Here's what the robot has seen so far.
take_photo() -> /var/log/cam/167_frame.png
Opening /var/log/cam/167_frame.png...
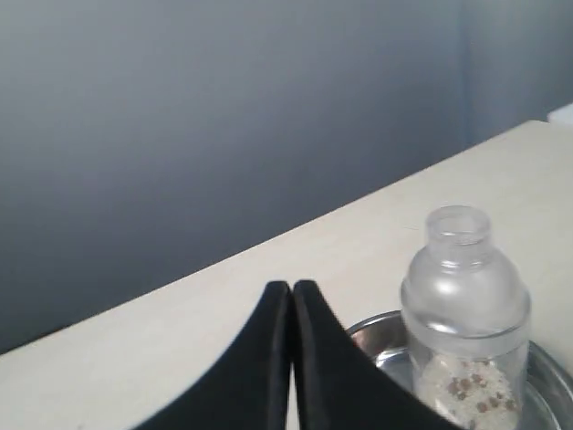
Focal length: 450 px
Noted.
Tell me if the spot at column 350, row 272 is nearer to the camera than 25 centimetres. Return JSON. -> {"answer": false}
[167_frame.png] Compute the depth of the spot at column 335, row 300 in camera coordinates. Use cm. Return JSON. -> {"answer_cm": 57.2}
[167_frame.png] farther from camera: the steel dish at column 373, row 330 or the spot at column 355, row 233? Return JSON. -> {"answer": "spot at column 355, row 233"}
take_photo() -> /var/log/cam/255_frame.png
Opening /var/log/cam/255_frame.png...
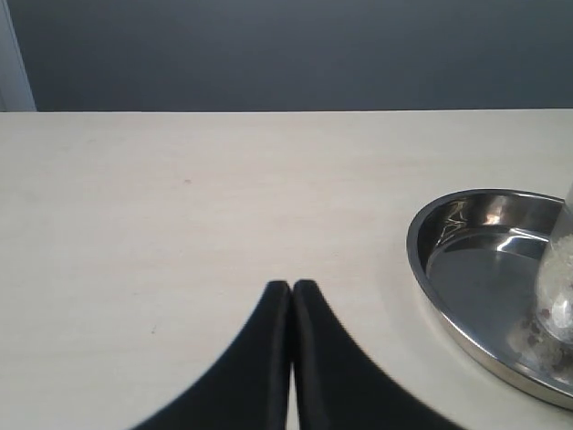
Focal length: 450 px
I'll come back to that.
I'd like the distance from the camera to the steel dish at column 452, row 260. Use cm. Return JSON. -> {"answer_cm": 38.7}
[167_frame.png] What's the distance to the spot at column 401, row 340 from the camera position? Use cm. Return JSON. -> {"answer_cm": 47.8}
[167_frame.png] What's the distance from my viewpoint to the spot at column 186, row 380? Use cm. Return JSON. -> {"answer_cm": 50.6}
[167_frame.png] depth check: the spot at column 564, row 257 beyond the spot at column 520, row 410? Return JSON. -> {"answer": true}
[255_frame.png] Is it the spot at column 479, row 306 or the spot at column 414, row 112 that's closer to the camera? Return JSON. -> {"answer": "spot at column 479, row 306"}
